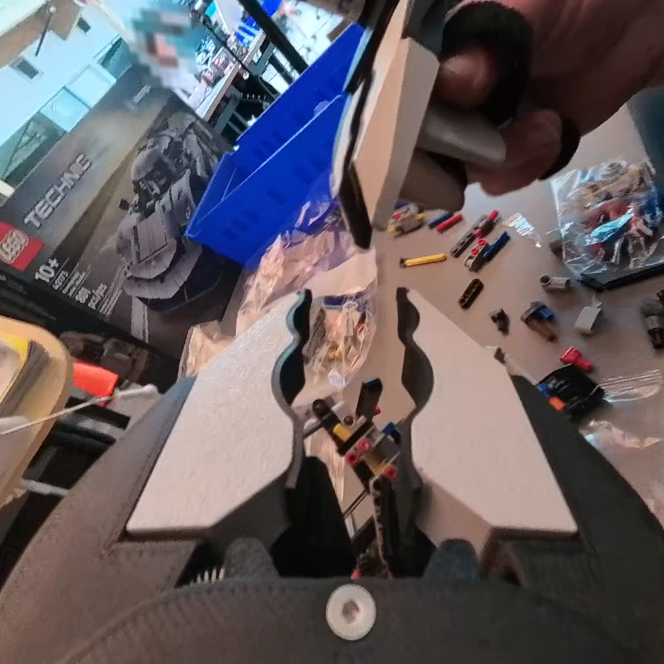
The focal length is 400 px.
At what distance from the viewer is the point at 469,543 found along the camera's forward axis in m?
0.062

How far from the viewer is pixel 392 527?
0.611 ft

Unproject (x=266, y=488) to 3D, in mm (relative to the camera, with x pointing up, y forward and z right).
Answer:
(-27, 69, -11)

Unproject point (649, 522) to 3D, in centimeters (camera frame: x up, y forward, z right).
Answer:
(-3.0, 6.0, 5.1)

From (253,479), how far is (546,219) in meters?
0.273

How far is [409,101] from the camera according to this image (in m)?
0.130

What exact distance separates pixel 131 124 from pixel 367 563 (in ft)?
1.985

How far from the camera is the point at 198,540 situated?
0.063 metres

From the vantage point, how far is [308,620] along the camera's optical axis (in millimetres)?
49

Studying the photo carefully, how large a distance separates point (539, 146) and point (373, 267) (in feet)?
0.653

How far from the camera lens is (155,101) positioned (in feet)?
1.953

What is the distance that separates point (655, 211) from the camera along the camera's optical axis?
8.24 inches

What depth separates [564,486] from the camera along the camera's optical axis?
0.066 metres

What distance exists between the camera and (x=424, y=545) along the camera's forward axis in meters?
0.191

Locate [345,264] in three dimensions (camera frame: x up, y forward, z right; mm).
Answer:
(66, 392, 15)

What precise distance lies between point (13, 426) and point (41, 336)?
7.1 cm
